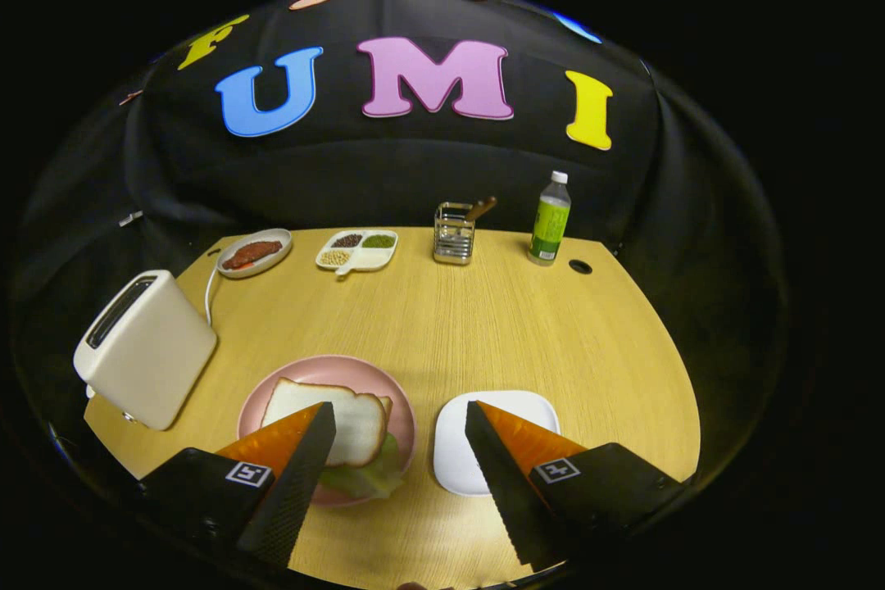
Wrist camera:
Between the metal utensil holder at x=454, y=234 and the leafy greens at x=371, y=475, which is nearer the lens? leafy greens
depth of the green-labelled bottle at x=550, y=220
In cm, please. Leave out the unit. 42.1
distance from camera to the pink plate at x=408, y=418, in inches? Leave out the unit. 10.0
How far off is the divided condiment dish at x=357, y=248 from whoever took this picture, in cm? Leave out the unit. 54.0
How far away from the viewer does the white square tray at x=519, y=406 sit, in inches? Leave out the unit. 10.6
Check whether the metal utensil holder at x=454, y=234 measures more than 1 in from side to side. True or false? true
